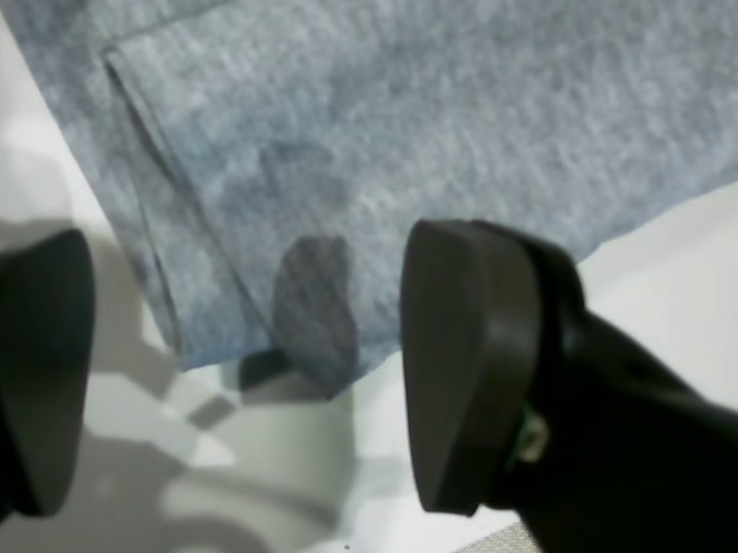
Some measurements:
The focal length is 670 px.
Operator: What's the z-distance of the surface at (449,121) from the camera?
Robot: The surface at (449,121) sits about 184 mm away.
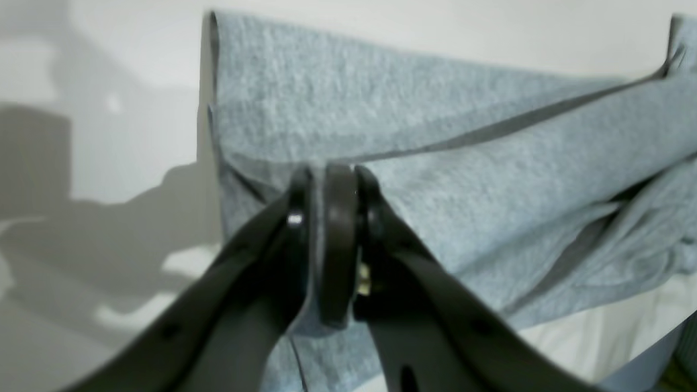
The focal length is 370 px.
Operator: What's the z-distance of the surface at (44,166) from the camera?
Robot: The surface at (44,166) sits about 138 mm away.
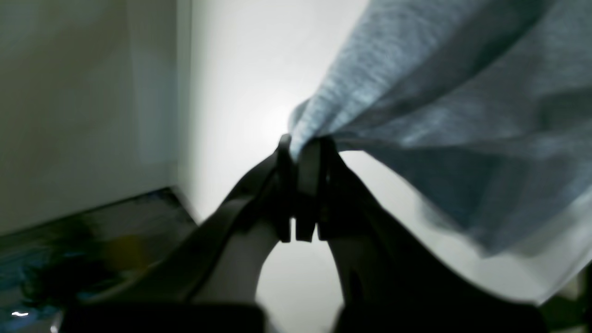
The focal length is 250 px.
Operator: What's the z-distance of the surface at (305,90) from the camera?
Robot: The surface at (305,90) sits about 379 mm away.
